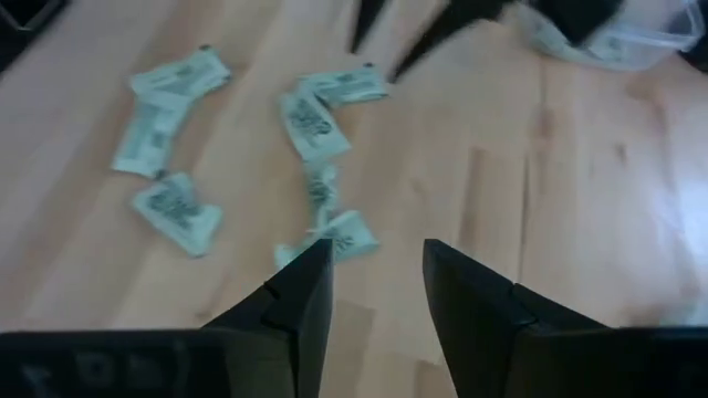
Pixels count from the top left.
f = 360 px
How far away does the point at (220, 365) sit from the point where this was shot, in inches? 1.4
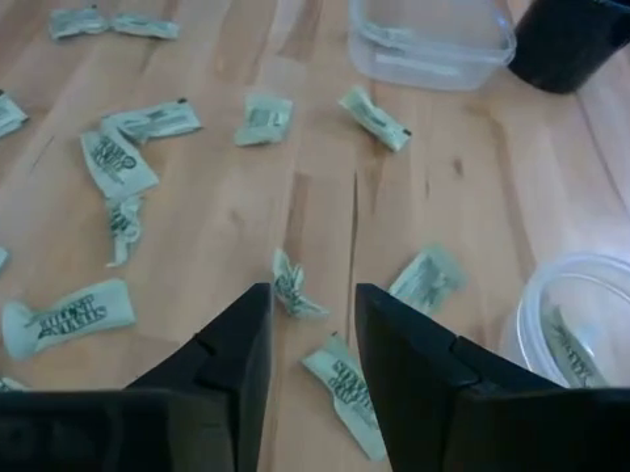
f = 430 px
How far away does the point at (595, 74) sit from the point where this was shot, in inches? 18.6
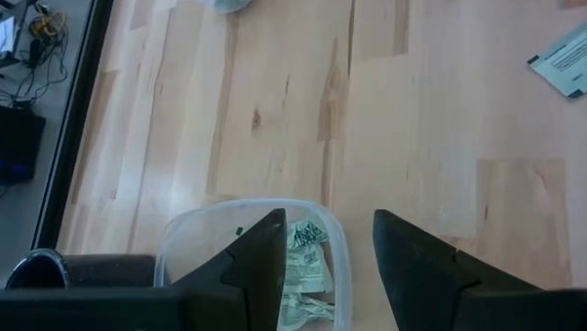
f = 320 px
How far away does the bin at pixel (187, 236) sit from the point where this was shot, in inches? 11.4
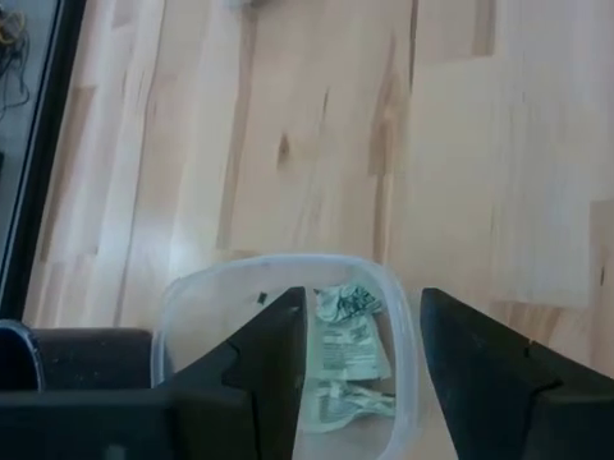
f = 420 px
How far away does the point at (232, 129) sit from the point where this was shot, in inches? 11.8
